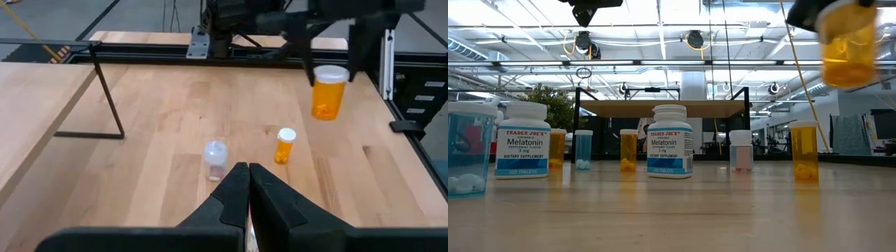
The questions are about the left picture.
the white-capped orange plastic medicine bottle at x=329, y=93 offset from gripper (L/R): Right by 5.2 in
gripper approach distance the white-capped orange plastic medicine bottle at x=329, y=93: 9.7 in
